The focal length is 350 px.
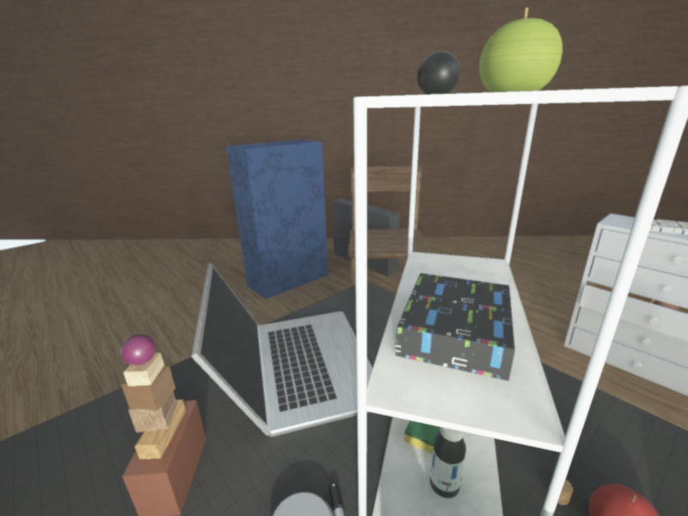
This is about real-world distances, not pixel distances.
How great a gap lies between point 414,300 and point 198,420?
1.394 feet

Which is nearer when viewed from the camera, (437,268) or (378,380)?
(378,380)

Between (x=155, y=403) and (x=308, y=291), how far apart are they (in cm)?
197.7

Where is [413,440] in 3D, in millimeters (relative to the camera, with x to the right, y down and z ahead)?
(115, 302, 578)

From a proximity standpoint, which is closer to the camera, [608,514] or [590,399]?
[590,399]

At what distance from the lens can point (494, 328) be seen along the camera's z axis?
14.58 inches

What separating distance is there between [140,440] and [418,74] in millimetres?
569

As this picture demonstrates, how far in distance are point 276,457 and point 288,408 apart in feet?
0.301

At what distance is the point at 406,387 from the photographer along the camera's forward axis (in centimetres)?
34.9

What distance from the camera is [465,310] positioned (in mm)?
404

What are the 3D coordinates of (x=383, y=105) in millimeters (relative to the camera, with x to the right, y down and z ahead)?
(25, -98, 224)

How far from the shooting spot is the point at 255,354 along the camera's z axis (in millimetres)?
759

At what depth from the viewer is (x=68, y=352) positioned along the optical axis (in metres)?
1.889

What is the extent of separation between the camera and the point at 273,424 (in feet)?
2.046

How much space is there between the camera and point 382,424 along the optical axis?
0.632m

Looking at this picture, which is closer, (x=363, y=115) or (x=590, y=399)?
(x=363, y=115)

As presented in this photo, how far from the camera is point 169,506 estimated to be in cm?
49.0
